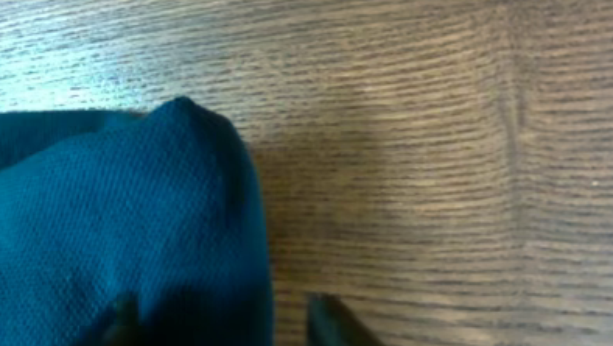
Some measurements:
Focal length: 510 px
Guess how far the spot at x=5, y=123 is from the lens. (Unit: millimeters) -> About 146 mm
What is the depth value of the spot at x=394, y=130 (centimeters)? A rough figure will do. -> About 13 cm
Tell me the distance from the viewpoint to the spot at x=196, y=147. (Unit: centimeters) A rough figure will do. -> About 10 cm
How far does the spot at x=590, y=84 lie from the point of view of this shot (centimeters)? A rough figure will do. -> About 12 cm
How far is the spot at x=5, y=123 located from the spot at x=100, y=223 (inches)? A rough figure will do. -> About 3 in
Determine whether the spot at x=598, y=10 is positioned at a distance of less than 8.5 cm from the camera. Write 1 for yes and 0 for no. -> 0
